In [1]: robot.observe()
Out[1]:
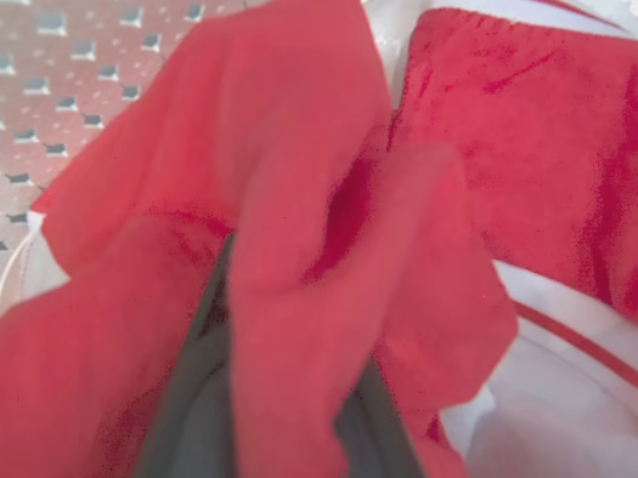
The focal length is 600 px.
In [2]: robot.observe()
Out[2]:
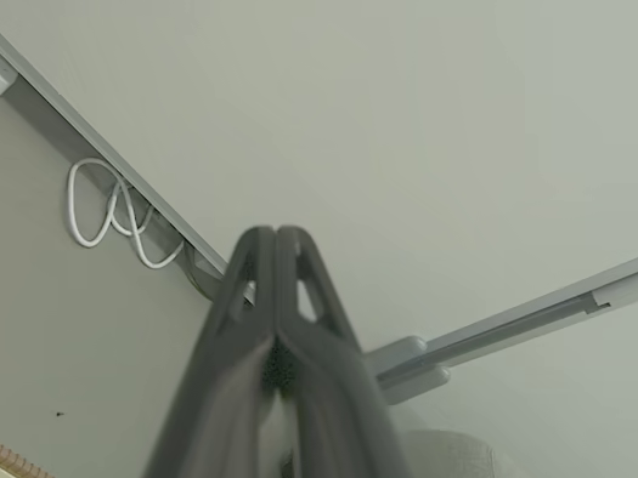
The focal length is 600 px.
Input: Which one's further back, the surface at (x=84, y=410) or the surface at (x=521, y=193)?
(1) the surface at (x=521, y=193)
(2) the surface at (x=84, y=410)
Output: 1
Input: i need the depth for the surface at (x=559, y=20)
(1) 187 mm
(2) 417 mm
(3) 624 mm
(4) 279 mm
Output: 3
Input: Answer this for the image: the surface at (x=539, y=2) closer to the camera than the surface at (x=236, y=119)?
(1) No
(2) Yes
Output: 2
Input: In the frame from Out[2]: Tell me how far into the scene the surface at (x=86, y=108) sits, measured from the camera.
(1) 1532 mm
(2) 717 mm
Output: 2
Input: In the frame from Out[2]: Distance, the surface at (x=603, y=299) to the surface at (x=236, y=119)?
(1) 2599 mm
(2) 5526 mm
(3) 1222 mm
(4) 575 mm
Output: 4
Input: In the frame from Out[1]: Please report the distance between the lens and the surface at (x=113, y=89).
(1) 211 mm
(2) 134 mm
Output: 2
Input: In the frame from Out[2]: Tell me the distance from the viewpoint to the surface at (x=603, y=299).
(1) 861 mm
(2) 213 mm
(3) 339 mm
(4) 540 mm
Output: 1
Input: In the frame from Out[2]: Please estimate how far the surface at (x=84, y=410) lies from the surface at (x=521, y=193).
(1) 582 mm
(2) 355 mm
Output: 1
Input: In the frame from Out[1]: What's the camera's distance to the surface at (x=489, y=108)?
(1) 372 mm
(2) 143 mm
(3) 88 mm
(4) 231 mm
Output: 2
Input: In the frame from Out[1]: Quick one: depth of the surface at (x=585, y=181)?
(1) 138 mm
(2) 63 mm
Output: 1
